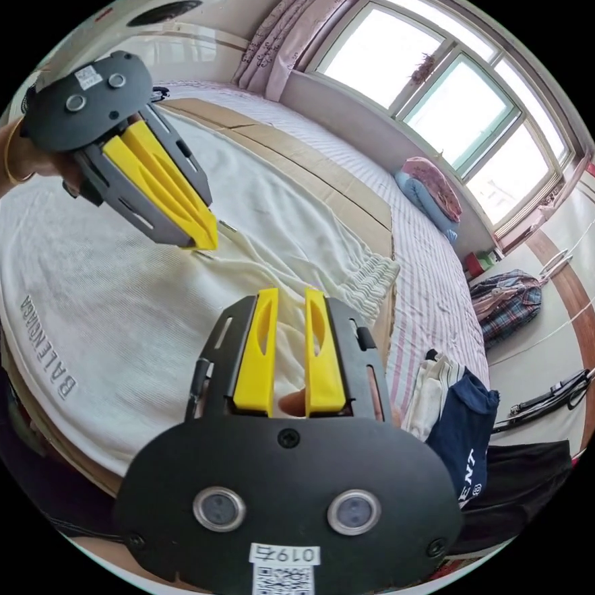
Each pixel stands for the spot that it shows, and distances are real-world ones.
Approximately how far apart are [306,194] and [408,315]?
48.9 cm

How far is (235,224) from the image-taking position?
35.0 centimetres

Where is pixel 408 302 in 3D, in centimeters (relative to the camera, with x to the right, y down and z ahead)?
(37.2, 1.9, 58.0)

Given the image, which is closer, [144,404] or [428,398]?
[144,404]

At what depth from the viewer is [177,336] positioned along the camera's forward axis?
0.674 feet

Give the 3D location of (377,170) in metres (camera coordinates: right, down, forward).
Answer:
(0.827, -1.268, 1.580)

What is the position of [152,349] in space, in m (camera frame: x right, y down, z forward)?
(-0.175, 0.064, 0.184)

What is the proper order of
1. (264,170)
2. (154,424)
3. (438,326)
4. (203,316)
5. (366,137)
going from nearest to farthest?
(154,424)
(203,316)
(264,170)
(438,326)
(366,137)

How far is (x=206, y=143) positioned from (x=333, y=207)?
49.7cm

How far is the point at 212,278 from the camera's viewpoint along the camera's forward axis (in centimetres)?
25.8

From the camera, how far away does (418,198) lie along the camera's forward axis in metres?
1.540

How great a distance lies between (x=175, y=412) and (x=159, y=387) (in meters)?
0.034

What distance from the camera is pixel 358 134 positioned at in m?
1.794

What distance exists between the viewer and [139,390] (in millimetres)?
153

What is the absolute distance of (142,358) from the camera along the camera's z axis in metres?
0.173

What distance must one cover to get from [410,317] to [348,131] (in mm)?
2498

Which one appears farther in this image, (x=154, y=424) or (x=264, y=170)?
(x=264, y=170)

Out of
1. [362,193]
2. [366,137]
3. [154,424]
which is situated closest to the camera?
[154,424]

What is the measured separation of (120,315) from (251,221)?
0.981 ft

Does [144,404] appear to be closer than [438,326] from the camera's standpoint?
Yes

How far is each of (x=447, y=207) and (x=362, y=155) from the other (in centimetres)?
105.5

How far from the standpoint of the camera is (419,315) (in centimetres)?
58.3

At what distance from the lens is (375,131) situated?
5.565 feet
